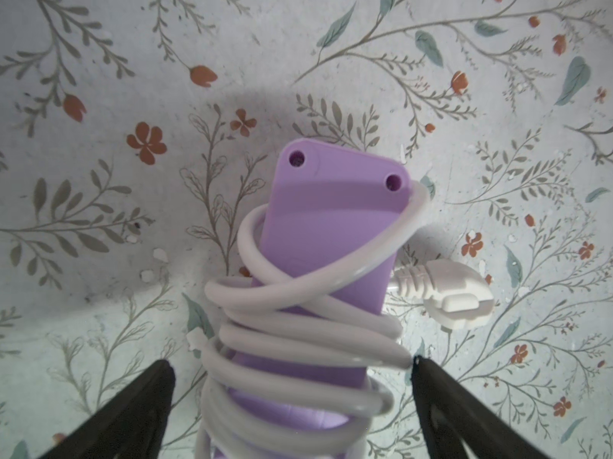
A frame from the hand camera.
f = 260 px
The point at x=25, y=68 sits 10 centimeters from the camera.
Out of the point at x=271, y=45 and the point at x=435, y=89, closest to the camera is the point at x=271, y=45.
In the real scene, the point at x=271, y=45 and the point at x=492, y=197 are separated by 15 centimeters, point to point.
Along the camera's viewing axis, the point at x=115, y=174 is 11 centimeters out.
From the point at x=381, y=178 to the point at x=25, y=68 it is 14 centimeters.
Comparing how far the point at x=381, y=178 and the point at x=422, y=34 are from the camera, the nearer is the point at x=381, y=178.
Between the point at x=422, y=34 and the point at x=435, y=89, the distance is 3 centimeters.
